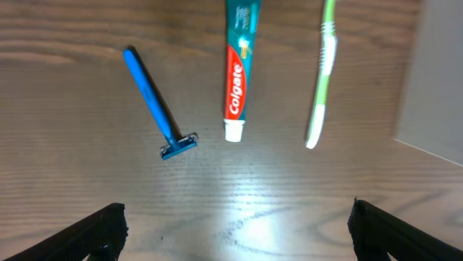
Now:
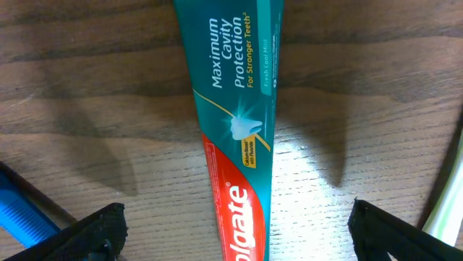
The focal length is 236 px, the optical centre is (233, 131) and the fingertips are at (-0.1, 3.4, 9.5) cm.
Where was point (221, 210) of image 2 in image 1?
[230, 76]
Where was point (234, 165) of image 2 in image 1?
[238, 56]
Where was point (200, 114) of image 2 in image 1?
[229, 36]
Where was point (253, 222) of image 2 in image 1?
[242, 81]
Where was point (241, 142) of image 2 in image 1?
[241, 48]
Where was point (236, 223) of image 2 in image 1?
[235, 82]
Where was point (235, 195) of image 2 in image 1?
[236, 68]
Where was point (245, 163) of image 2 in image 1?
[242, 56]
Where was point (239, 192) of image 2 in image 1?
[238, 67]
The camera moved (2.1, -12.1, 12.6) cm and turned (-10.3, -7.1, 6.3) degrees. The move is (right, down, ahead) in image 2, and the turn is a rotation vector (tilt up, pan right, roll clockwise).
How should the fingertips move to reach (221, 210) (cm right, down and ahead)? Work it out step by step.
In image 1: (230, 76)
Lens distortion: small
With the camera's turn undone = (230, 76) rotated by (10.3, 7.1, -6.3) degrees = (251, 27)
Parallax in y = 27 - 210 = -183 px
Pixels from centre = 27 - 131 = -104 px
Depth = (focal length · move down - pixels from centre · move ahead) / parallax = (236 · (-12.1) - (-104) · 12.6) / (-183) = (-2855.6 - (-1310.4)) / (-183) = -1545.2 / (-183) = 8.4 cm
Right of the camera = (x - centre x) · depth / focal length = (221 - 233) · 8.4 / 236 = -0.4 cm
Down from the camera = (y - centre y) · depth / focal length = (210 - 131) · 8.4 / 236 = 2.8 cm
From the fingertips = (right, down, depth) - fingertips = (-0.4, 2.8, 8.4) - (-0.1, 3.4, 9.5) = (-0.3, -0.6, -1.1) cm
Between the fingers? yes
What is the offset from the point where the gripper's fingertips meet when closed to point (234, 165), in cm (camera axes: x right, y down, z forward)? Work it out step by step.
In image 1: (238, 56)
Lens distortion: small
With the camera's turn undone = (238, 56) rotated by (10.3, 7.1, -6.3) degrees = (258, 3)
Parallax in y = 3 - 165 = -162 px
Pixels from centre = 3 - 131 = -128 px
Depth = (focal length · move down - pixels from centre · move ahead) / parallax = (236 · (-12.1) - (-128) · 12.6) / (-162) = (-2855.6 - (-1612.8)) / (-162) = -1242.8 / (-162) = 7.7 cm
Right of the camera = (x - centre x) · depth / focal length = (234 - 233) · 7.7 / 236 = 0.0 cm
Down from the camera = (y - centre y) · depth / focal length = (165 - 131) · 7.7 / 236 = 1.1 cm
From the fingertips = (right, down, depth) - fingertips = (0.0, 1.1, 7.7) - (-0.1, 3.4, 9.5) = (0.1, -2.3, -1.8) cm
Between the fingers? no
